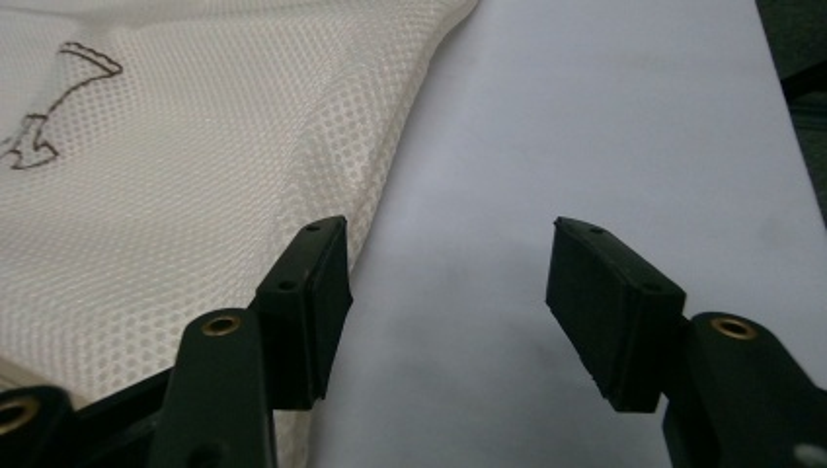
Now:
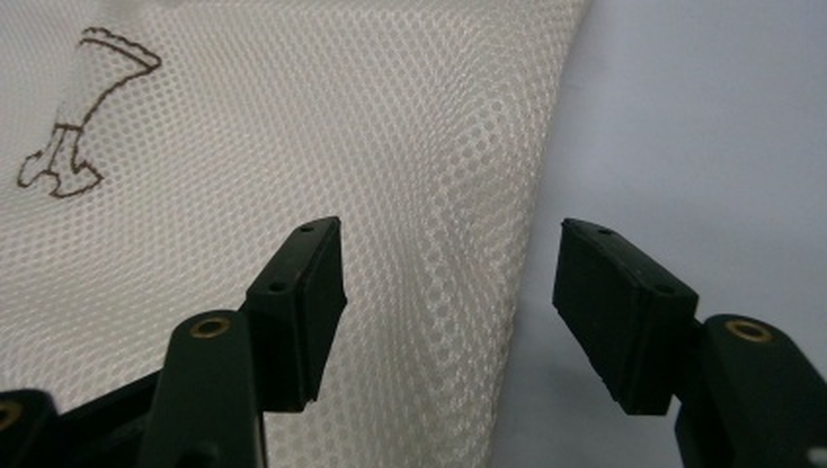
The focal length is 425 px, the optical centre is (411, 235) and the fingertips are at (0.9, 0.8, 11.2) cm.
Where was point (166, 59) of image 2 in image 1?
[127, 67]
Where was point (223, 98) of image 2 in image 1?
[169, 94]
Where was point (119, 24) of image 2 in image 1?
[91, 40]
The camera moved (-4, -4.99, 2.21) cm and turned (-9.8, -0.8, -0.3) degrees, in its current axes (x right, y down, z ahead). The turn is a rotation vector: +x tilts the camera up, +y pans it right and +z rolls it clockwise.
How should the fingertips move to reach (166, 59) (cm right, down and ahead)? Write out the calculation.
In image 1: (127, 67)
Lens distortion: small
Without the rotation = (127, 67) rotated by (9.8, 0.8, 0.3) degrees = (112, -24)
Shift in y = -24 - 59 = -83 px
Pixels from centre = -24 - 235 = -259 px
Depth = (focal length · move down - pixels from centre · move ahead) / shift = (425 · (-4.99) - (-259) · 2.21) / (-83) = (-2120.75 - (-572.39)) / (-83) = -1548.36 / (-83) = 18.7 cm
Right of the camera = (x - centre x) · depth / focal length = (166 - 411) · 18.7 / 425 = -10.8 cm
Down from the camera = (y - centre y) · depth / focal length = (59 - 235) · 18.7 / 425 = -7.7 cm
From the fingertips = (right, down, depth) - fingertips = (-10.8, -7.7, 18.7) - (0.9, 0.8, 11.2) = (-11.7, -8.5, 7.5) cm
Between the fingers? no
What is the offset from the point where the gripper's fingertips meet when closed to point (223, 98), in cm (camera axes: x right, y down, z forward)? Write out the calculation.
In image 1: (169, 94)
Lens distortion: small
Without the rotation = (169, 94) rotated by (9.8, 0.8, 0.3) degrees = (160, 8)
Shift in y = 8 - 98 = -90 px
Pixels from centre = 8 - 235 = -227 px
Depth = (focal length · move down - pixels from centre · move ahead) / shift = (425 · (-4.99) - (-227) · 2.21) / (-90) = (-2120.75 - (-501.67)) / (-90) = -1619.08 / (-90) = 18.0 cm
Right of the camera = (x - centre x) · depth / focal length = (223 - 411) · 18.0 / 425 = -8.0 cm
Down from the camera = (y - centre y) · depth / focal length = (98 - 235) · 18.0 / 425 = -5.8 cm
From the fingertips = (right, down, depth) - fingertips = (-8.0, -5.8, 18.0) - (0.9, 0.8, 11.2) = (-8.9, -6.6, 6.8) cm
Between the fingers? no
